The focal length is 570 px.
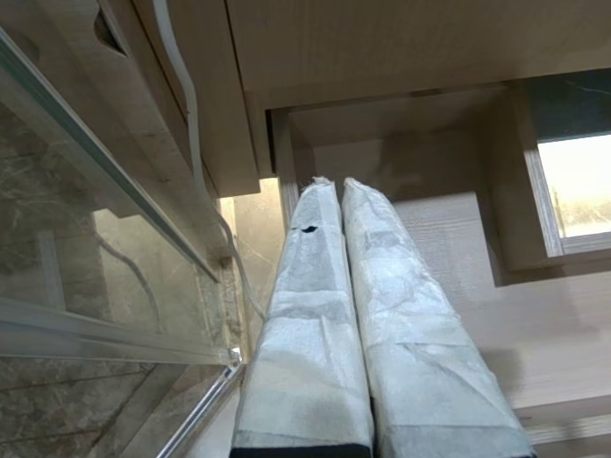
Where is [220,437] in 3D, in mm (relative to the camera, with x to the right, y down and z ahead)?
(-125, 292, 795)

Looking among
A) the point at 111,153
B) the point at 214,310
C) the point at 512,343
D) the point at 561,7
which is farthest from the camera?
the point at 214,310

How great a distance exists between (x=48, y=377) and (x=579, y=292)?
0.684 metres

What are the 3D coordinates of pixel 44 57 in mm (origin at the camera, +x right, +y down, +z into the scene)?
(-120, -78, 253)

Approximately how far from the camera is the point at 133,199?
399mm

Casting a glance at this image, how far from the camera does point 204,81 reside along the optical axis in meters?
0.428

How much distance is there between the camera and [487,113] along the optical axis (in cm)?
63.2

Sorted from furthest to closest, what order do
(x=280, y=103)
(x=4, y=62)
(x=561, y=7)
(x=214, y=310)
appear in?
1. (x=214, y=310)
2. (x=280, y=103)
3. (x=561, y=7)
4. (x=4, y=62)

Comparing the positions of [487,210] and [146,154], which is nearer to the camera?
[146,154]

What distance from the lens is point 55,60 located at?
0.873 ft

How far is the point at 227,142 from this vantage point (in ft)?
1.784

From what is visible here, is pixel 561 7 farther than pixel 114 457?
No

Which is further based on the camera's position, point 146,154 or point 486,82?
point 486,82

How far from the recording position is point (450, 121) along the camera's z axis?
651 millimetres

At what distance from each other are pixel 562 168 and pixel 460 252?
16.9 cm

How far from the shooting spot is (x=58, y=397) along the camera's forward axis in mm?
762

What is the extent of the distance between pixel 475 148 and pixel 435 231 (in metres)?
0.110

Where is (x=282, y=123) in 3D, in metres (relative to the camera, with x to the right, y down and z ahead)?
(-0.027, -0.104, 0.561)

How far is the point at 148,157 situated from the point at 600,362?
524 mm

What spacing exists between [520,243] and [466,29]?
10.40 inches

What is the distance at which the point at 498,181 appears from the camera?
632 mm

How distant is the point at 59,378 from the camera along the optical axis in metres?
0.769

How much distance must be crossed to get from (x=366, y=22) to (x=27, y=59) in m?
0.228
